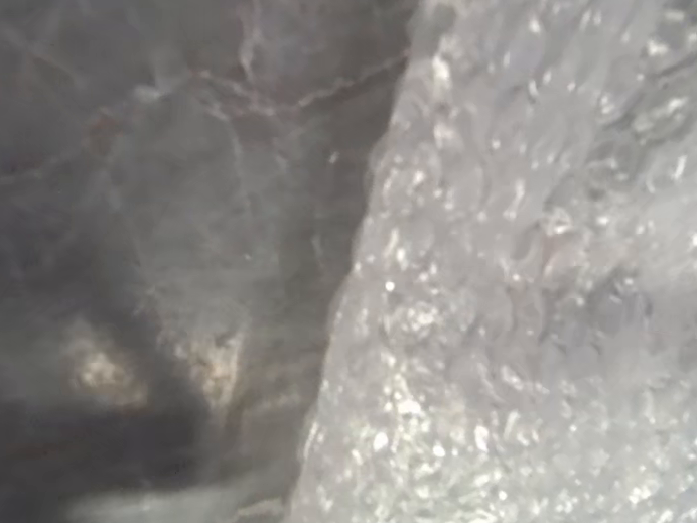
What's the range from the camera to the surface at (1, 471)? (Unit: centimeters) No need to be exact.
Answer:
Around 8 centimeters
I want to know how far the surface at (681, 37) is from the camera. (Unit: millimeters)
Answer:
Around 127 millimeters
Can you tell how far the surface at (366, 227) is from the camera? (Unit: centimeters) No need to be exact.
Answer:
Around 10 centimeters
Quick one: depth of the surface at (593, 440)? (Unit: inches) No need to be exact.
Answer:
Around 6 inches
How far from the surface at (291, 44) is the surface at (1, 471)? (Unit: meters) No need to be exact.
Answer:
Around 0.06 meters
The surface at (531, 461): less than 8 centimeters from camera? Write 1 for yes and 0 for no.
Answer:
0
